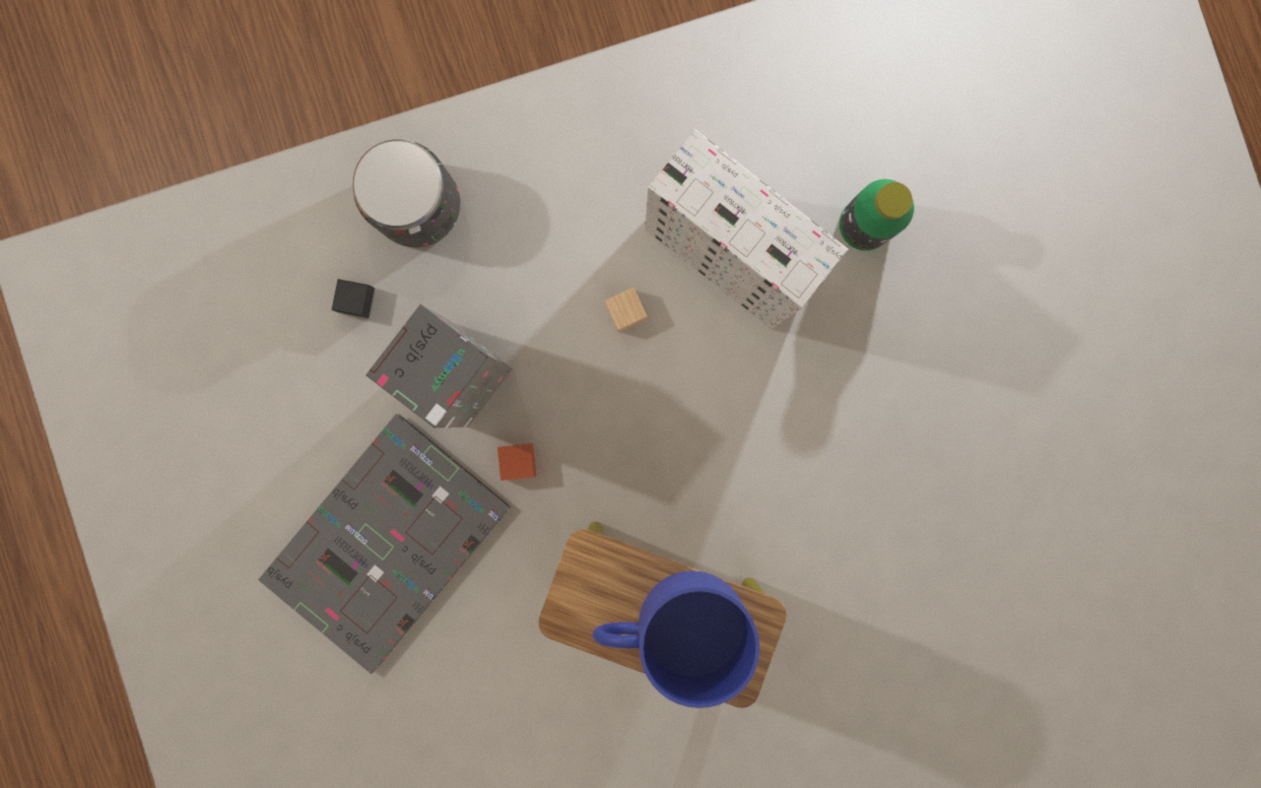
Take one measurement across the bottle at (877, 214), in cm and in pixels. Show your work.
Real size ≈ 4.9 cm
Edge pixels: (857, 194), (897, 234)
Size in the image = √((897 - 857)² + (234 - 194)²) = 57 px
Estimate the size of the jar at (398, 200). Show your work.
Real size ≈ 8.1 cm
Edge pixels: (373, 226), (439, 160)
Size in the image = √((439 - 373)² + (226 - 160)²) = 93 px
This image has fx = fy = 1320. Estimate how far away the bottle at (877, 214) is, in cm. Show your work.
Depth = focal length × real size / size in the image = 1320 × 4.9 / 57 = 113.5 cm
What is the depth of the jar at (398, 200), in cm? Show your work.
Depth = focal length × real size / size in the image = 1320 × 8.1 / 93 = 115.0 cm
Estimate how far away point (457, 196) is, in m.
1.24
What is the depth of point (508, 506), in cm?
124.4
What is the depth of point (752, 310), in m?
1.24
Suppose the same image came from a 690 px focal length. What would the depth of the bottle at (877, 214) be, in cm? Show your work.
Depth = focal length × real size / size in the image = 690 × 4.9 / 57 = 59.3 cm
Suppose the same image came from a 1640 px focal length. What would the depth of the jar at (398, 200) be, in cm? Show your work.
Depth = focal length × real size / size in the image = 1640 × 8.1 / 93 = 142.8 cm
